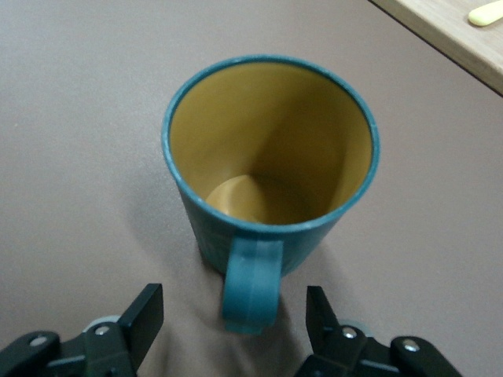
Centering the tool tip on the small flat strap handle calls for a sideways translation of 10 millimeters right.
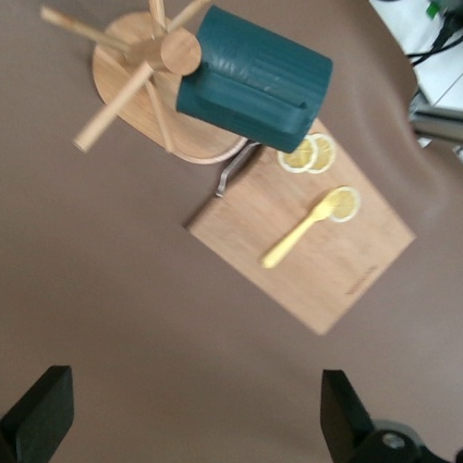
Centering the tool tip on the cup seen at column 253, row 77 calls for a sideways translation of 28 millimeters right.
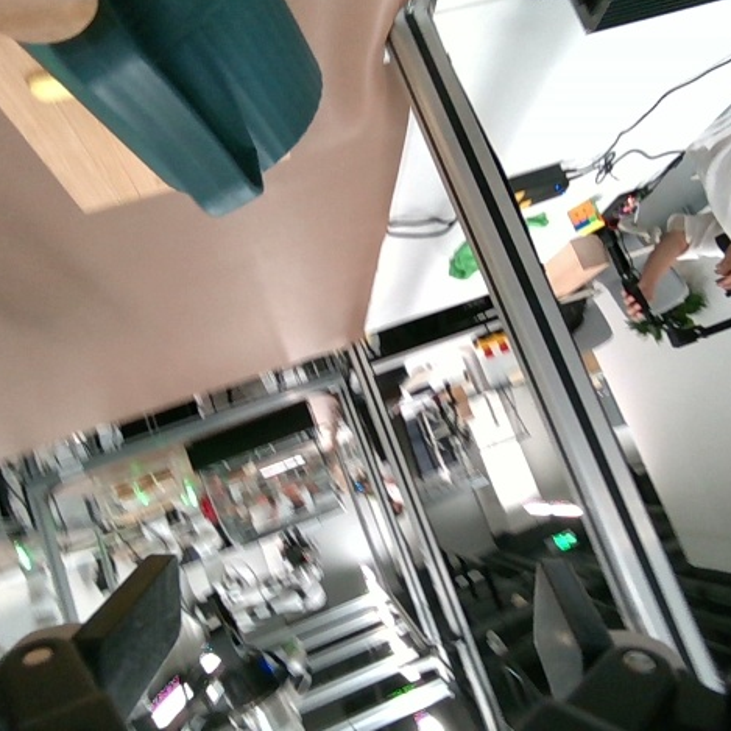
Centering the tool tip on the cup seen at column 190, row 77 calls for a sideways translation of 51 millimeters left.
